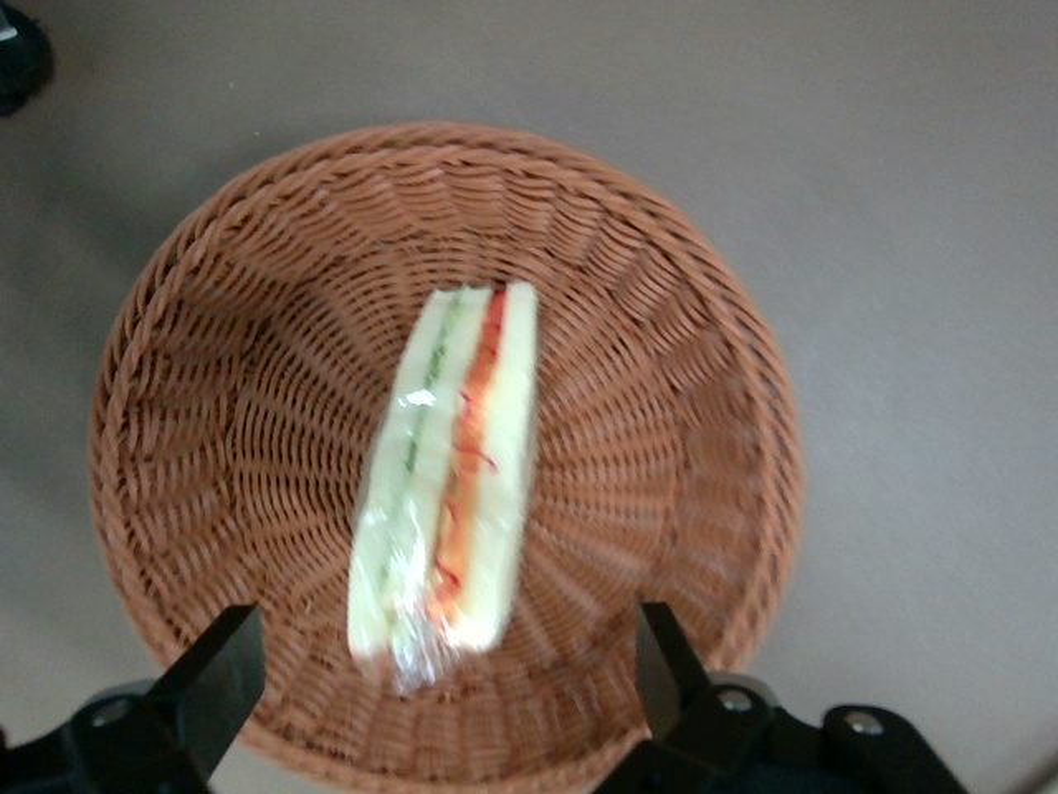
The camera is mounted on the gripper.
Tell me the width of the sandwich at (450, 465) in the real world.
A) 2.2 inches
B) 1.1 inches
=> A
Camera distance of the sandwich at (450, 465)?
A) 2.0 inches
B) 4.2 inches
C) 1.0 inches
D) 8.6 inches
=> D
